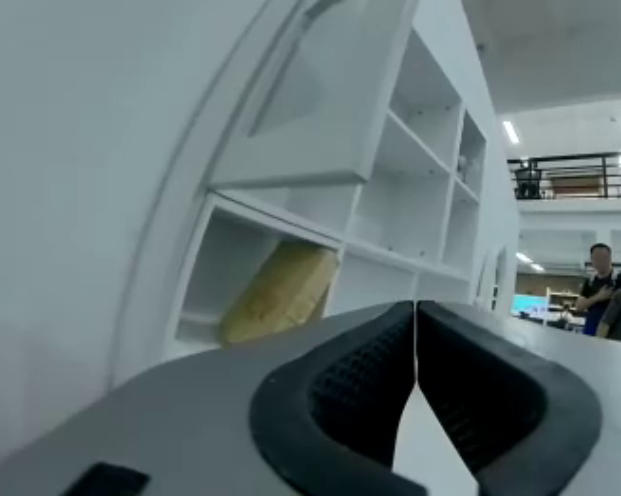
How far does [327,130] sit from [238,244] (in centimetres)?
55.1

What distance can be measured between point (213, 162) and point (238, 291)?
394 millimetres

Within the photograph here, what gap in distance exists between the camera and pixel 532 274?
5073 mm

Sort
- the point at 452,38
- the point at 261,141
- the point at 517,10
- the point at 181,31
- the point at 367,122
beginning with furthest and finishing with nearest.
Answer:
the point at 517,10, the point at 452,38, the point at 181,31, the point at 261,141, the point at 367,122

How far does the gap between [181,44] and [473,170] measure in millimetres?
1147

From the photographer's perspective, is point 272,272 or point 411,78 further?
point 411,78

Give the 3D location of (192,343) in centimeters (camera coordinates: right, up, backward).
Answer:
(-21.9, -17.7, -56.0)

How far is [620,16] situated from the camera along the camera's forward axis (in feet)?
5.830

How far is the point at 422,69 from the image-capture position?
794 millimetres

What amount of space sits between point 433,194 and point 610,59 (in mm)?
5824

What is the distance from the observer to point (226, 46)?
2.018 ft

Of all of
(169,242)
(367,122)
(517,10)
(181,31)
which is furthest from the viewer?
(517,10)

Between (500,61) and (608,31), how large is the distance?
224.6cm

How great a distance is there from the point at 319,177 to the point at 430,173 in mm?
836

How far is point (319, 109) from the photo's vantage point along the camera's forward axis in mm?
225

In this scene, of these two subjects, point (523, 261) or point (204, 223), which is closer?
point (204, 223)

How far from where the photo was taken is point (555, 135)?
174.09 inches

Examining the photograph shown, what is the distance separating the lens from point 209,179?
41.5 cm

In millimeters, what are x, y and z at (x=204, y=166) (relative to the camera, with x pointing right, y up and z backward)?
(-157, 110, -418)

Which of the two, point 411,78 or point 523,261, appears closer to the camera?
point 411,78

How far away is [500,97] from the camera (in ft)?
15.378

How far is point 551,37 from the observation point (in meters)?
2.925

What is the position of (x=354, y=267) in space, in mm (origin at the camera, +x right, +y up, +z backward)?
(143, -66, -985)
